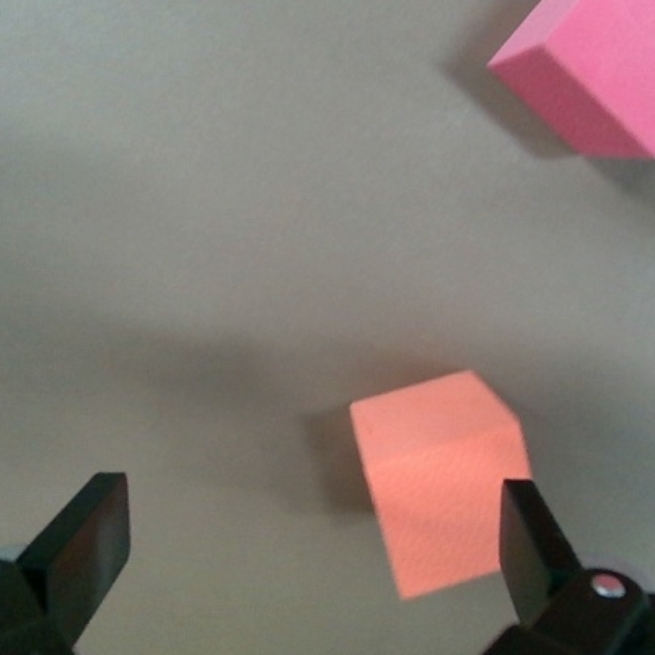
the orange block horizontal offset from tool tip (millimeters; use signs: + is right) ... 41
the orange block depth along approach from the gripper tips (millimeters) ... 65
